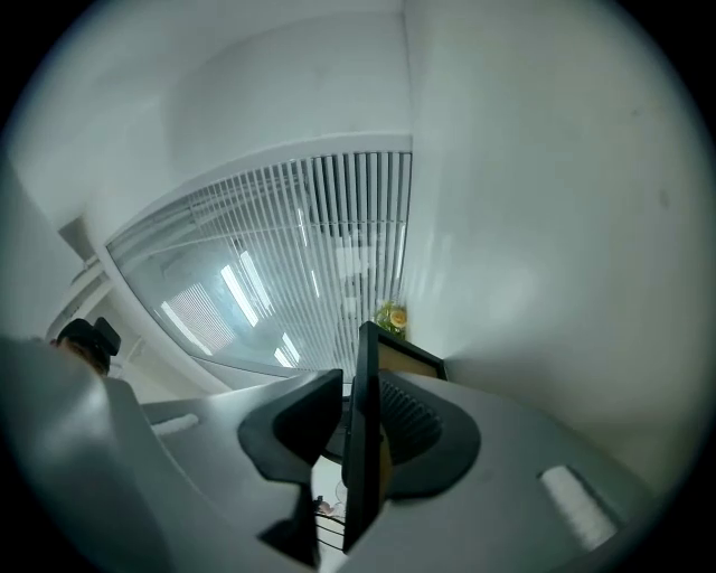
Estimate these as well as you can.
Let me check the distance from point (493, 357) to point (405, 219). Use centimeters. 35.2
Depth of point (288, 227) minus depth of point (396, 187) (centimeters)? 8.2
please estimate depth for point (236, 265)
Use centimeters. 50.1
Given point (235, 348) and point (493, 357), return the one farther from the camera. point (235, 348)
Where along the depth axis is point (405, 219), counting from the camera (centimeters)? 37.8
